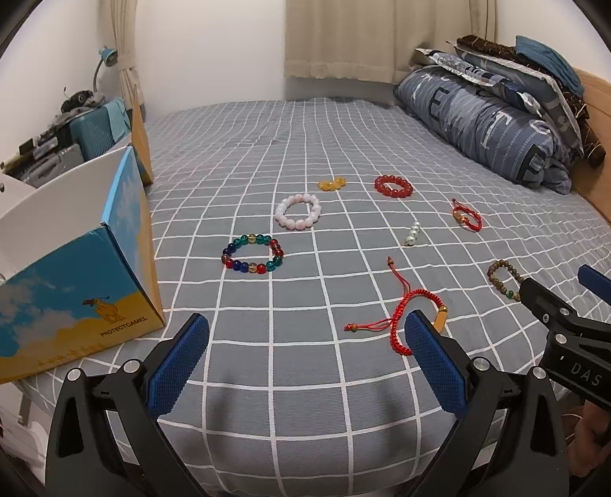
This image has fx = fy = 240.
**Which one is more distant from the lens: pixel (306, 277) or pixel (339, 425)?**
pixel (306, 277)

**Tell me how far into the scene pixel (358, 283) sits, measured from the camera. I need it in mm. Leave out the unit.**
229

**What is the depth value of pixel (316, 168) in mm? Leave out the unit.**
473

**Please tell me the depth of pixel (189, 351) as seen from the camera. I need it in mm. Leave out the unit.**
87

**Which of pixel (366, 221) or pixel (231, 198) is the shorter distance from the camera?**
pixel (366, 221)

